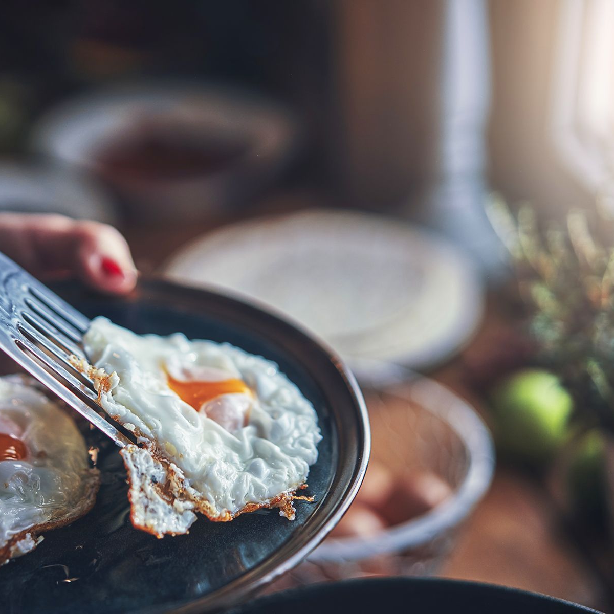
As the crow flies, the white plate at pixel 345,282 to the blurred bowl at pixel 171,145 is 25.9 cm.
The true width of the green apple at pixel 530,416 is 6.1 cm.
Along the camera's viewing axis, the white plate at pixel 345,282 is 89.1 cm out.
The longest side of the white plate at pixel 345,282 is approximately 23.5 cm.
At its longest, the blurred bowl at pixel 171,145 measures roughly 23.5 cm.
